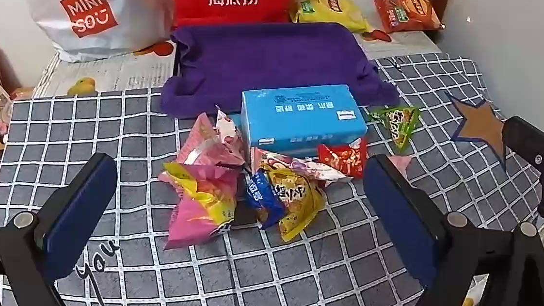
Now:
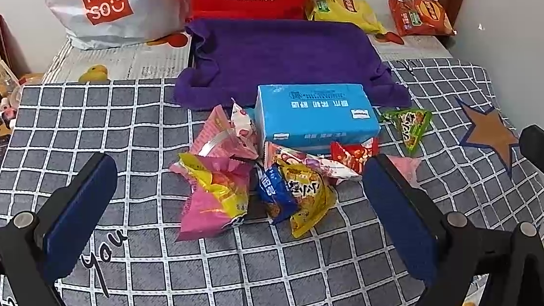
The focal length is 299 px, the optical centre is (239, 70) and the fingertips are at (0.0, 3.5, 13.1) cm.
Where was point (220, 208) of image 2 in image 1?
[206, 215]
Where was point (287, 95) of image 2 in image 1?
[272, 99]
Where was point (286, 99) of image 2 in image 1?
[271, 104]
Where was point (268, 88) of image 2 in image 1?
[252, 94]
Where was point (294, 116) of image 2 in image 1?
[279, 120]
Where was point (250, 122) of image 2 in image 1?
[235, 128]
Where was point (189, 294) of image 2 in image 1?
[182, 301]
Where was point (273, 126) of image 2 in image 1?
[258, 132]
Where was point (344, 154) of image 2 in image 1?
[331, 156]
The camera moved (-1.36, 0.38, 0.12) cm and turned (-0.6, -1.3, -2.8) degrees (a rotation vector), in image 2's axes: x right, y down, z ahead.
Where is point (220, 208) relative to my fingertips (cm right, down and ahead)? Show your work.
Same point in image 1: (206, 215)
Lens distortion: too large to triangulate
Estimated depth ≈ 26.0 cm
Right of the camera ≈ -1.9 cm
Down from the camera ≈ 12.9 cm
Offset = (right, down, depth) - fingertips = (-1.9, 12.9, 26.0) - (0.0, 3.5, 13.1) = (-1.9, 9.4, 12.9) cm
Would closing now pinch that exact spot? no
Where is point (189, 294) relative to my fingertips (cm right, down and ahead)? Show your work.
Same point in image 1: (182, 301)
Lens distortion: too large to triangulate
Estimated depth ≈ 23.8 cm
Right of the camera ≈ -5.1 cm
Down from the camera ≈ 22.8 cm
Offset = (right, down, depth) - fingertips = (-5.1, 22.8, 23.8) - (0.0, 3.5, 13.1) = (-5.1, 19.3, 10.7) cm
Would closing now pinch that exact spot? no
